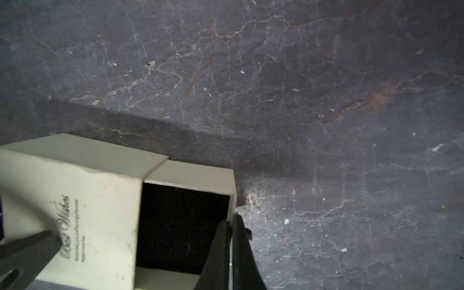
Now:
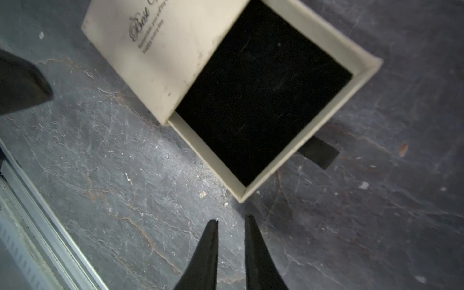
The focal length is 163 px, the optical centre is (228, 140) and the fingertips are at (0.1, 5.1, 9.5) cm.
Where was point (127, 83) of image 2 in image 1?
[83, 288]
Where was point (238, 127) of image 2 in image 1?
[186, 248]
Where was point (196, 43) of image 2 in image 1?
[120, 239]
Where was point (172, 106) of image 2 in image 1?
[130, 284]
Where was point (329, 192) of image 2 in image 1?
[271, 237]
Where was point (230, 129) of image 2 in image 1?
[182, 252]
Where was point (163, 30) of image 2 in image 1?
[88, 242]
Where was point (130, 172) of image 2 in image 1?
out of view
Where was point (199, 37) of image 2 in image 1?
[120, 235]
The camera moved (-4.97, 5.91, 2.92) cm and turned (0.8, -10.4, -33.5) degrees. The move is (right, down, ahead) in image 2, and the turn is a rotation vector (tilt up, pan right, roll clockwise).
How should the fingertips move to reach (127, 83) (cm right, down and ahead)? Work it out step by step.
Same point in image 1: (83, 288)
Lens distortion: small, but non-square pixels can throw off triangulation
Depth ≈ 9.1 cm
Right of the camera ≈ -5.6 cm
Down from the camera ≈ -2.9 cm
From the fingertips = (right, down, depth) − fingertips = (-5.6, -2.9, 9.1) − (0.1, 5.1, 9.5) = (-5.7, -8.0, -0.4) cm
Between the fingers? no
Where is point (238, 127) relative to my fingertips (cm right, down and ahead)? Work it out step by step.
Same point in image 1: (186, 248)
Lens distortion: small, but non-square pixels can throw off triangulation
Depth ≈ 10.4 cm
Right of the camera = (x − centre x) × depth / focal length = (238 − 228) × 10.4 / 163 = 0.6 cm
Down from the camera = (y − centre y) × depth / focal length = (127 − 140) × 10.4 / 163 = -0.8 cm
From the fingertips = (right, down, depth) − fingertips = (0.6, -0.8, 10.4) − (0.1, 5.1, 9.5) = (0.5, -5.9, 0.9) cm
Between the fingers? no
